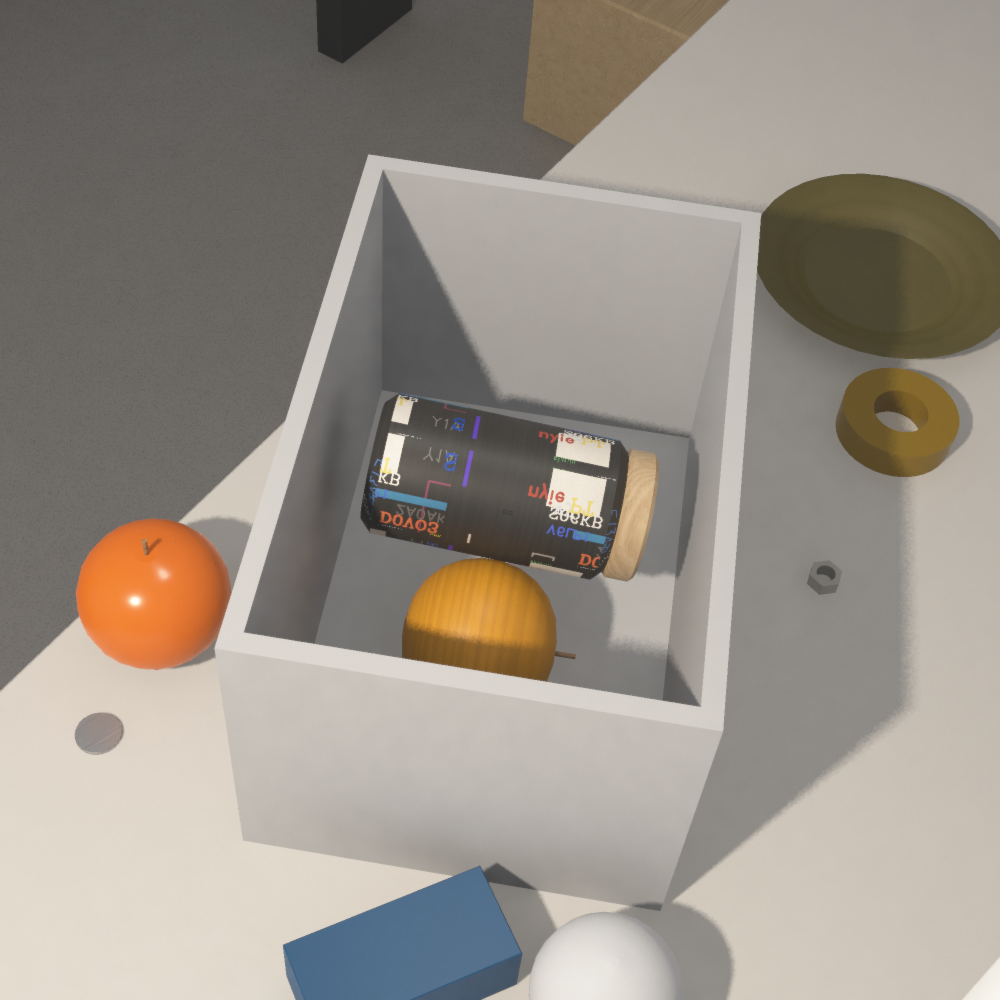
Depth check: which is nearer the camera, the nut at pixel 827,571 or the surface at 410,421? surface at 410,421
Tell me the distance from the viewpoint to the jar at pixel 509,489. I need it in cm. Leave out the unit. 74.3
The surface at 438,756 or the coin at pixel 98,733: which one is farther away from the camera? coin at pixel 98,733
